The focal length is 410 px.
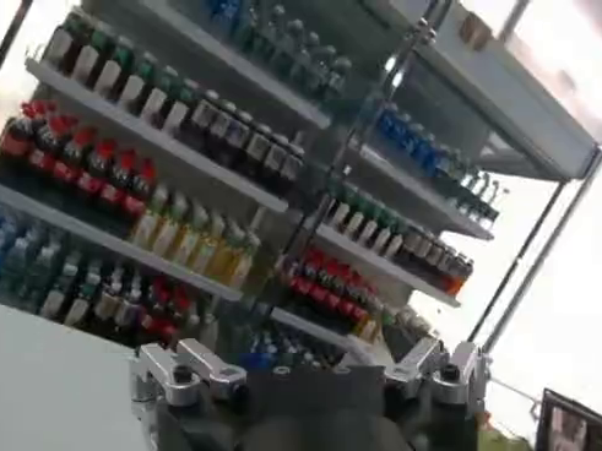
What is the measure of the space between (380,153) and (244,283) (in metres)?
0.742

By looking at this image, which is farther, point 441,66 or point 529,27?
point 529,27

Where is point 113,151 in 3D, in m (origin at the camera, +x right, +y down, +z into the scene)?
(-0.613, -0.242, 1.287)

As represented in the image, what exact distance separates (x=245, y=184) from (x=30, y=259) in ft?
2.303

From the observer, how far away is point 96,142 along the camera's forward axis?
1269mm

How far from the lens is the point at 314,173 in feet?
4.685

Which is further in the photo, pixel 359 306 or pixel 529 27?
pixel 529 27

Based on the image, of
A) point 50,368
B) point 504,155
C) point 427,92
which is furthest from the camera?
point 504,155

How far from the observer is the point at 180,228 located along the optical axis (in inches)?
52.68

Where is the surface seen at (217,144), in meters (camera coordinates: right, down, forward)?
(-0.285, -0.276, 1.363)

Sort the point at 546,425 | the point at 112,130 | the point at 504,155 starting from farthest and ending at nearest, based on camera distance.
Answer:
1. the point at 504,155
2. the point at 112,130
3. the point at 546,425

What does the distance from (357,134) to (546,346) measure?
8.384 feet

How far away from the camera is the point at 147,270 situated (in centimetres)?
147.0

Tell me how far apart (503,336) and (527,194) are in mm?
1047

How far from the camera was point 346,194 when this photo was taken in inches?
62.09

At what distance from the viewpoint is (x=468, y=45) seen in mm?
1560

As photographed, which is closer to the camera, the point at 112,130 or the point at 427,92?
the point at 112,130

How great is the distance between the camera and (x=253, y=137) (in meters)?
1.394

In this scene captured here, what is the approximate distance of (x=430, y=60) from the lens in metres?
1.590

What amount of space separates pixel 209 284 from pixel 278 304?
289mm

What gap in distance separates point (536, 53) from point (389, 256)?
4.842ft

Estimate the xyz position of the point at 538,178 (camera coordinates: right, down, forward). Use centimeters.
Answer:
(114.6, -22.7, 200.9)

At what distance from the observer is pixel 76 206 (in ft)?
3.980
